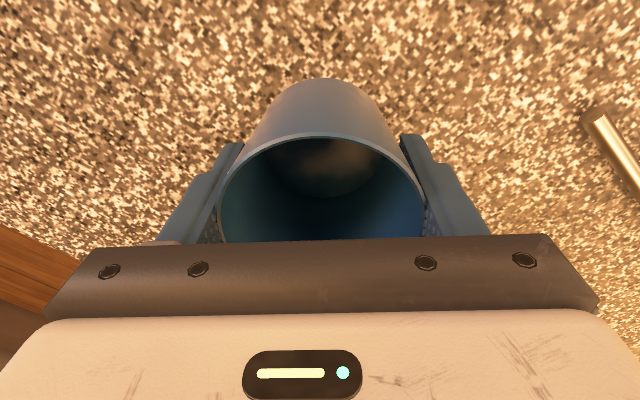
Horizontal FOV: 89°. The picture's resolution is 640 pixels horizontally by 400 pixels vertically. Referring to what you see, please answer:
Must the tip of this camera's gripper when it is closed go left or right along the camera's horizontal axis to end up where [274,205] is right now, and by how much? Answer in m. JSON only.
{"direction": "left", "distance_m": 0.025}

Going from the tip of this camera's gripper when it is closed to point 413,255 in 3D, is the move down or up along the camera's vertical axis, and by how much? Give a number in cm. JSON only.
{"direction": "down", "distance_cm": 3.4}

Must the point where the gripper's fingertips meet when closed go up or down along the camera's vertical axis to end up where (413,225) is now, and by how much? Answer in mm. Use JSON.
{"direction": "down", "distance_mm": 31}

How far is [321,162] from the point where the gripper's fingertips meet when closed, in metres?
0.015

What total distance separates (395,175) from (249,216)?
69 mm

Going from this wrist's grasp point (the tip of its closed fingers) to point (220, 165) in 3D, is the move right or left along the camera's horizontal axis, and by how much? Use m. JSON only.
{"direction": "left", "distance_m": 0.044}

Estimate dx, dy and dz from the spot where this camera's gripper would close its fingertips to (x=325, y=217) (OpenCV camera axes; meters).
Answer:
(0.002, 0.031, 0.015)

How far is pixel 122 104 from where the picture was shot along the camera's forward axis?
280 mm

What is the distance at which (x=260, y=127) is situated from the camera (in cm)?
12.3

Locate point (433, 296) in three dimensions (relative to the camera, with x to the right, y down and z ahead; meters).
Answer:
(0.022, 0.019, 0.064)

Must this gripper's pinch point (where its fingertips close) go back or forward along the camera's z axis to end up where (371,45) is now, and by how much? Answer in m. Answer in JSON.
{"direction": "forward", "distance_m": 0.087}

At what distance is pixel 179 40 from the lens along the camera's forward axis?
0.250 metres

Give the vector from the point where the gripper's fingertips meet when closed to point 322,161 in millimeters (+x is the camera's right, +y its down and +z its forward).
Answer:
(0, 1, 15)

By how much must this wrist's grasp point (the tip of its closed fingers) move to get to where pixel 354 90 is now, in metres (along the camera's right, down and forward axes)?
(0.015, -0.028, -0.013)

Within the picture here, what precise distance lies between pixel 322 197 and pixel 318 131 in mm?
96

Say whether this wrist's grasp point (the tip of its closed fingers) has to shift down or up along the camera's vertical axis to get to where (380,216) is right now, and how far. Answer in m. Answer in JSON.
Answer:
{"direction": "down", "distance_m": 0.030}

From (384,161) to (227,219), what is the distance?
8.7 cm

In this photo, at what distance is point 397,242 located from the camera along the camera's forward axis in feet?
0.251

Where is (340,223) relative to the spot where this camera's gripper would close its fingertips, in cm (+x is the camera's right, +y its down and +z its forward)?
(0.9, 3.4, 0.9)

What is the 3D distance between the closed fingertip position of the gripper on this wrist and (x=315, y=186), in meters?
0.028
